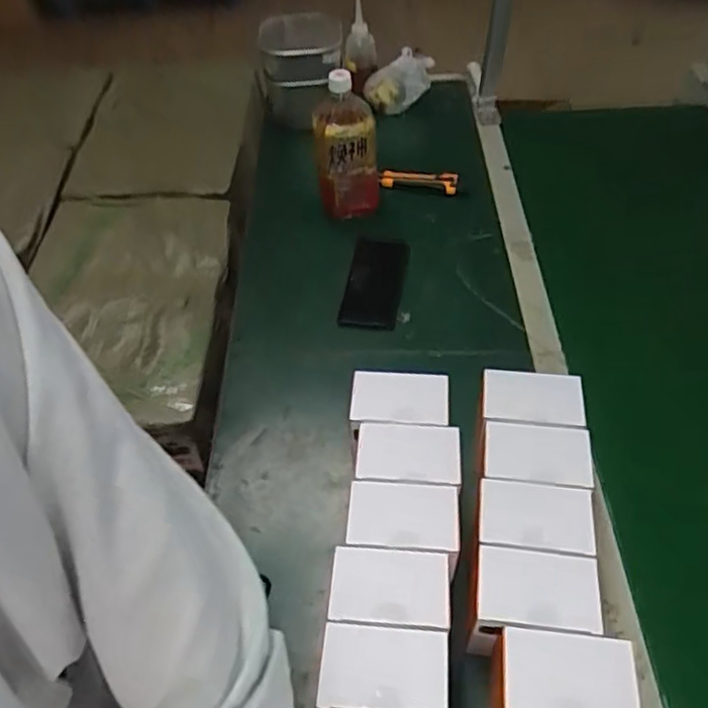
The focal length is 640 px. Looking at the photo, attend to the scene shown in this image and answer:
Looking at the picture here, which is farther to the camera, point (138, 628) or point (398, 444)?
point (398, 444)

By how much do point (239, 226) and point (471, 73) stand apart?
0.524 meters

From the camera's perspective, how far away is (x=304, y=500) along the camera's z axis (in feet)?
2.346

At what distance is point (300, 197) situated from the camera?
109.7cm

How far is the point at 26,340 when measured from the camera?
290 millimetres

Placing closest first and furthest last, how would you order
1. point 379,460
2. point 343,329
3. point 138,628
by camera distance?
point 138,628 < point 379,460 < point 343,329

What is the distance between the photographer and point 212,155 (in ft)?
4.235

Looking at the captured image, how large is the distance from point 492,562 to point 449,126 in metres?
0.779

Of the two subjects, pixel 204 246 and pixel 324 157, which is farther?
pixel 204 246

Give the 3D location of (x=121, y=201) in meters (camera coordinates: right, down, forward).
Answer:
(-0.456, -0.300, 1.258)

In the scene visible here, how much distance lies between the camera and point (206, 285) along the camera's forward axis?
1100 mm

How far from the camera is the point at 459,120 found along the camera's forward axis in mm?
1082

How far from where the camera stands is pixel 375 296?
0.963 meters

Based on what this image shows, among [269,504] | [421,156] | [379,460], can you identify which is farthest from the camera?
[421,156]

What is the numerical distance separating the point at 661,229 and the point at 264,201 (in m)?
0.763

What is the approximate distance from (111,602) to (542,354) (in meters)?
0.625

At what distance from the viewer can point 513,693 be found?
48.4 cm

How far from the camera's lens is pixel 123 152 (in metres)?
1.405

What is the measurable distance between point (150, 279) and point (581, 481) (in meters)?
0.855

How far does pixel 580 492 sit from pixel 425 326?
343mm

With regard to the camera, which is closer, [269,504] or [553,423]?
[553,423]

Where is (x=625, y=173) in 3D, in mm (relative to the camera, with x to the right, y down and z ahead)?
(514, -342, 1206)

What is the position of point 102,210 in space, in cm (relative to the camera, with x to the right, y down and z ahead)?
(-50.1, -28.6, 127.5)
